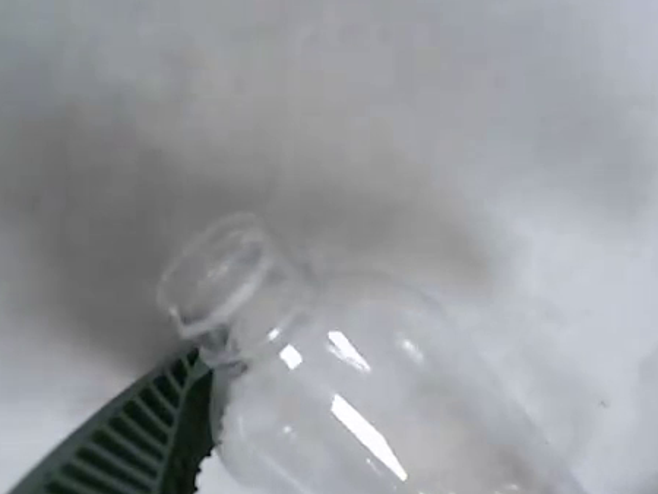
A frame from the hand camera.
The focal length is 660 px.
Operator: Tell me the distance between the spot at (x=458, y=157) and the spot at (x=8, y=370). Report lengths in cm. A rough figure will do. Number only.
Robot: 9
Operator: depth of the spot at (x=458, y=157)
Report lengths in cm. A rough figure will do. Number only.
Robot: 12
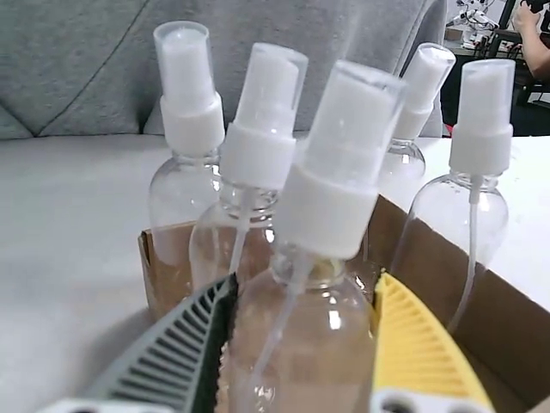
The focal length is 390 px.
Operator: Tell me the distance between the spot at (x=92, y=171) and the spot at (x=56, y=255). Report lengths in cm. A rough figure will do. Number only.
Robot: 9
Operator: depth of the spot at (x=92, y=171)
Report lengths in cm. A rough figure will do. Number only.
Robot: 30
